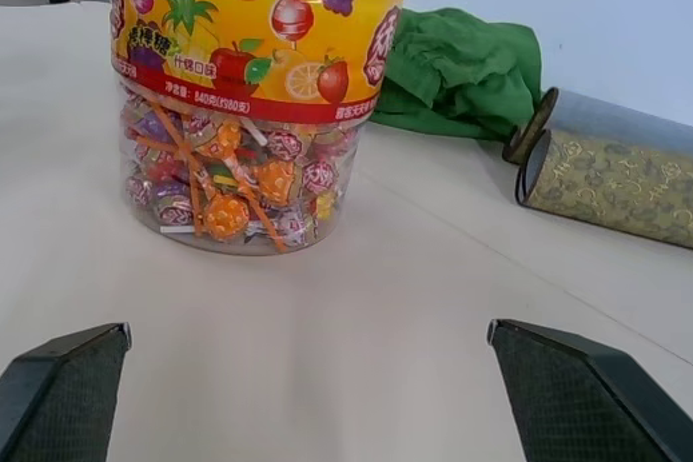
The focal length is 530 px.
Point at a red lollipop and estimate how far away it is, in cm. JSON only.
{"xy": [291, 20], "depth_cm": 22.2}
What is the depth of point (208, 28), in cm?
22.5
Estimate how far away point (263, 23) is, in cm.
22.2
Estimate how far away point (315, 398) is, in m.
0.222
